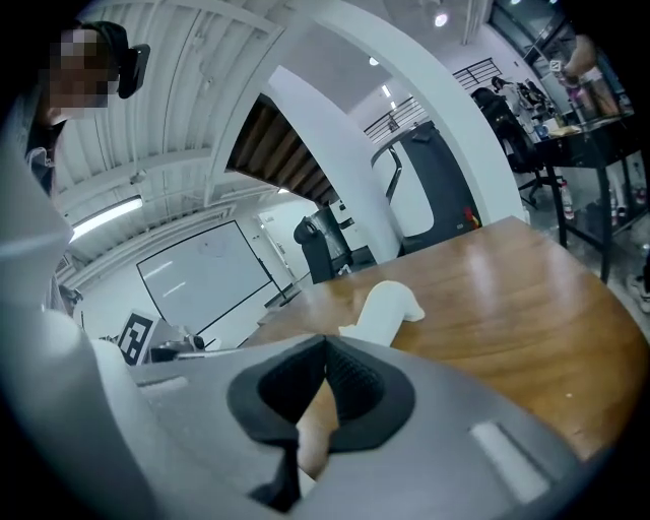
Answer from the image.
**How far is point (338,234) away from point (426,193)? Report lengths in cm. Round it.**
roughly 138 centimetres

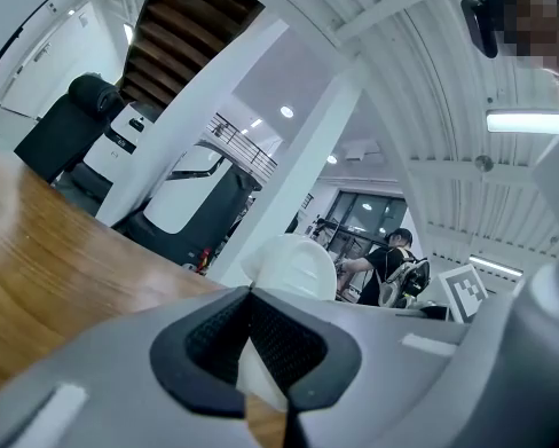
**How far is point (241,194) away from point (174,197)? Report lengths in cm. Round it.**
roughly 54 centimetres

